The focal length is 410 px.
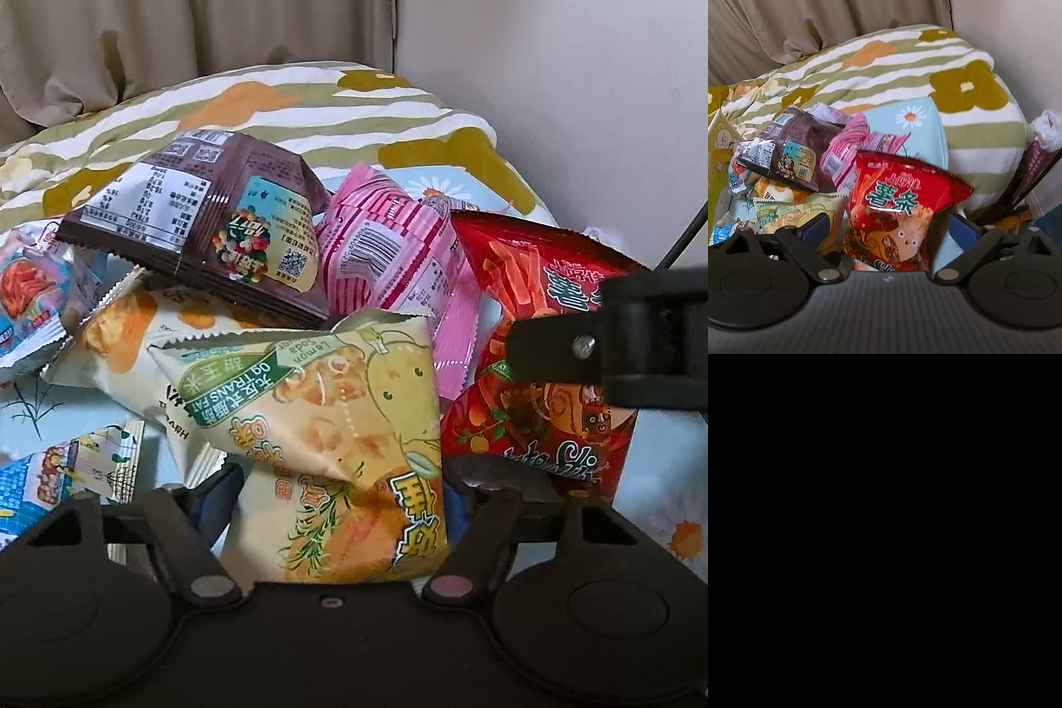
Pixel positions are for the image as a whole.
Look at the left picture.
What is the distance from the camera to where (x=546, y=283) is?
14.7 centimetres

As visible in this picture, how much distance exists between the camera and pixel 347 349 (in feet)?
0.43

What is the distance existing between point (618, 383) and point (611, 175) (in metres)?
0.79

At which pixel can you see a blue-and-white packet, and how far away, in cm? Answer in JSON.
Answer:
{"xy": [18, 490], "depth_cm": 10.3}

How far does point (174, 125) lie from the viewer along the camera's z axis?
2.437ft

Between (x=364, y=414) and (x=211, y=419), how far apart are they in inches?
1.79

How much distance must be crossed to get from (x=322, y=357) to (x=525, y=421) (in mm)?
81

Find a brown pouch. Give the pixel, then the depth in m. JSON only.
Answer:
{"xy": [210, 217], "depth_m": 0.148}

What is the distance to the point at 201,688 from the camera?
1.37 inches

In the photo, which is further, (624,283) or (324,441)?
(324,441)

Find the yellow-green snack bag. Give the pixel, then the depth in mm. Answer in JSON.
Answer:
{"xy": [333, 425], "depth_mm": 115}

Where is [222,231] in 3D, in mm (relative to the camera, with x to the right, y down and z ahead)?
(-52, -50, 151)

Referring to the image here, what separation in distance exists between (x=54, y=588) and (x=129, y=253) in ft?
0.41

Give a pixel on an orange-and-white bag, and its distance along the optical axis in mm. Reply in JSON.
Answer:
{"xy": [132, 338], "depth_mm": 151}

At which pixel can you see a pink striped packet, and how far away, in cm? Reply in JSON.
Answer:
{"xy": [394, 261], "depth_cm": 17.9}

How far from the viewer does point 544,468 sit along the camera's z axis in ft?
0.48

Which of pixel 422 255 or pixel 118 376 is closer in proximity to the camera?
pixel 118 376

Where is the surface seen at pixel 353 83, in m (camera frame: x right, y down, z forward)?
(0.008, -0.688, 0.862)

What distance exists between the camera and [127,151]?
0.68 m

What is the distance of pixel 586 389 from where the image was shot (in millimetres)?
140

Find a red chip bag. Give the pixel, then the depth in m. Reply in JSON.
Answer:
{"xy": [547, 304], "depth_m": 0.139}

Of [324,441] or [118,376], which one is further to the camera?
[118,376]

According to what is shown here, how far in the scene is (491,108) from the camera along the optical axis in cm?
85.7
